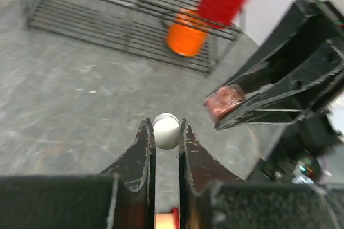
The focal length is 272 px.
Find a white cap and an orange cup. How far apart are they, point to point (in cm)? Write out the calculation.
White cap: at (166, 130), depth ≈ 13.7 cm
Orange cup: at (186, 40), depth ≈ 63.7 cm
Difference in the image plane ≈ 14.3 cm
Depth difference = 63.7 - 13.7 = 50.0 cm
Total distance = sqrt(difference in the image plane^2 + depth difference^2) = sqrt(14.3^2 + 50.0^2) = 52.0 cm
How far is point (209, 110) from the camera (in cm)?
24.9
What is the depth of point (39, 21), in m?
0.596
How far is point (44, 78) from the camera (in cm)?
53.4
